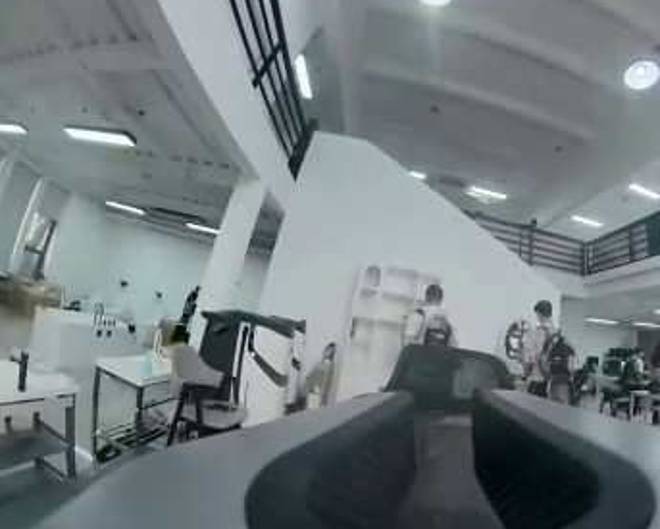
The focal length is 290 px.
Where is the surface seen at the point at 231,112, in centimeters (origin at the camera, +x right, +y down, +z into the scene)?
(-85.4, -118.9, 229.3)

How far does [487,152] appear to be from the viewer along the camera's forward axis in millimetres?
5879

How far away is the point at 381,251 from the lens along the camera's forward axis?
3699 millimetres

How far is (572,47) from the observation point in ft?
9.626

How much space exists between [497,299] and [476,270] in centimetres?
49.0

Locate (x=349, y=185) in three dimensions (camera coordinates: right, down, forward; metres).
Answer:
(0.234, -1.089, 4.011)

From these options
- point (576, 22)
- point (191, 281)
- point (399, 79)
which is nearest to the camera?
point (576, 22)

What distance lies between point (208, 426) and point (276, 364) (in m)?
0.791

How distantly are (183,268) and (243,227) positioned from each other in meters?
3.728

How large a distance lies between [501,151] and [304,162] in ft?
15.322

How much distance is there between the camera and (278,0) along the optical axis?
2.376 m

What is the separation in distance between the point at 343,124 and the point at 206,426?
583.3cm

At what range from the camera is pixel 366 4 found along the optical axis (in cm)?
396.1

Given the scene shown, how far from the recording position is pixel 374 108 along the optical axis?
6075 millimetres

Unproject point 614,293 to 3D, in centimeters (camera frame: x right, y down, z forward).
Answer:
(496.4, 64.4, 352.9)

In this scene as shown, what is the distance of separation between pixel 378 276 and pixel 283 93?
2.534 m

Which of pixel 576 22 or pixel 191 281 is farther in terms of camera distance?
pixel 191 281

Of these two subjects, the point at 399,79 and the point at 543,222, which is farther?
the point at 543,222

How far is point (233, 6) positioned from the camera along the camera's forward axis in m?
1.961

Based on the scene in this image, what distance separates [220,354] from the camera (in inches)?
91.51

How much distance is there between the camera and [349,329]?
3403 millimetres

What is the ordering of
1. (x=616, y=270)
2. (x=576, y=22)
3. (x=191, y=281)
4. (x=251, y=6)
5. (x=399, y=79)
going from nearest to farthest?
(x=251, y=6) < (x=576, y=22) < (x=616, y=270) < (x=399, y=79) < (x=191, y=281)
